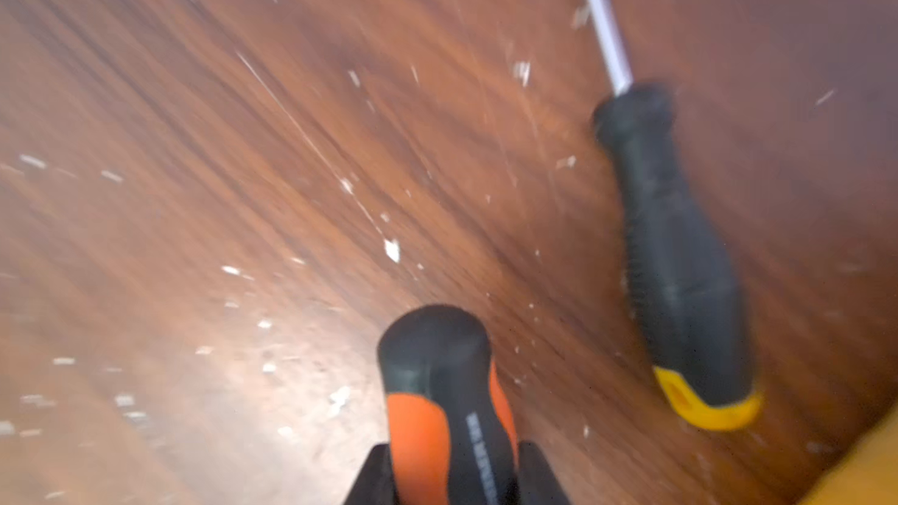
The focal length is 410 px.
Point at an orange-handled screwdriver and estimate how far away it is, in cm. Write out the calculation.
Location: (449, 414)
Edge pixels: (392, 461), (515, 445)
Apparent size = √((515 - 392)² + (461 - 445)²) = 124 px
Physical size ≈ 2.3 cm
Distance = focal length × physical size / apparent size = 410 × 2.3 / 124 = 7.6 cm
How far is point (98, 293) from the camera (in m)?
0.142
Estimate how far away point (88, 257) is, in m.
0.142
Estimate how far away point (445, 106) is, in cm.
13.3
